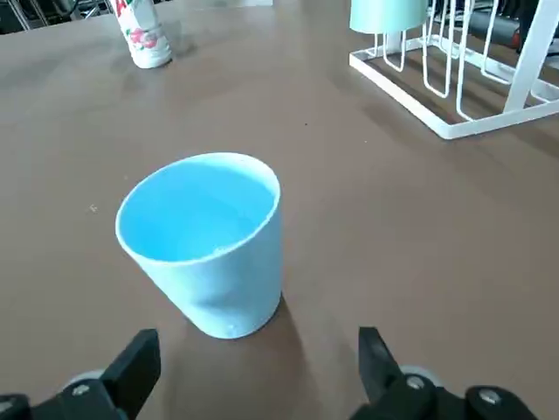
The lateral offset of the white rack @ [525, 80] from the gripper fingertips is 9 inches right.
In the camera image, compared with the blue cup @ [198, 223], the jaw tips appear lower.
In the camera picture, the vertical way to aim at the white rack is up.
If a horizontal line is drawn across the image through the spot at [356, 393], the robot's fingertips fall above it.
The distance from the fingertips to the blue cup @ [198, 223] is 3 inches.
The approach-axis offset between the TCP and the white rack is 6 inches.
